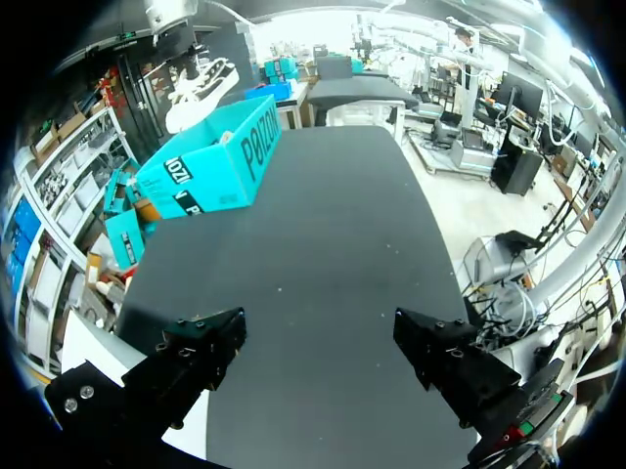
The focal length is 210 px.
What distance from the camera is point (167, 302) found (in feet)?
0.97

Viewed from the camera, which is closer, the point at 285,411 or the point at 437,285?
the point at 285,411

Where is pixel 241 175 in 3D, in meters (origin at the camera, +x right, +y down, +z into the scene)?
(-0.160, -0.132, 0.370)

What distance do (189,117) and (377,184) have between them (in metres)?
0.42

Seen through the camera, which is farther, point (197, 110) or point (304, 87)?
point (304, 87)

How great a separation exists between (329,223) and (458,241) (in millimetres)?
1217

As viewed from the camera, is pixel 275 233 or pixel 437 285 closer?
pixel 437 285

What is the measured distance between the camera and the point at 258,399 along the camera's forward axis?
0.666 feet

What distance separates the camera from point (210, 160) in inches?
12.75

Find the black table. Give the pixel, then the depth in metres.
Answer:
(334, 224), 0.371 metres

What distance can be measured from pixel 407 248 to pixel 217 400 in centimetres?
38.0

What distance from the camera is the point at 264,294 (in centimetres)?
29.9

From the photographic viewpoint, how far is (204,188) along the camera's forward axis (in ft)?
1.23

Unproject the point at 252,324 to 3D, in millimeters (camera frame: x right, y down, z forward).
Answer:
(-100, 119, 270)

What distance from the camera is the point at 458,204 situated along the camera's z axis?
4.577 ft

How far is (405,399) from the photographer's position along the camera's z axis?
188mm

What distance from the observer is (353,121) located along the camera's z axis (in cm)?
248.4

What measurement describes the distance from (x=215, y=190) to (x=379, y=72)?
2.81m
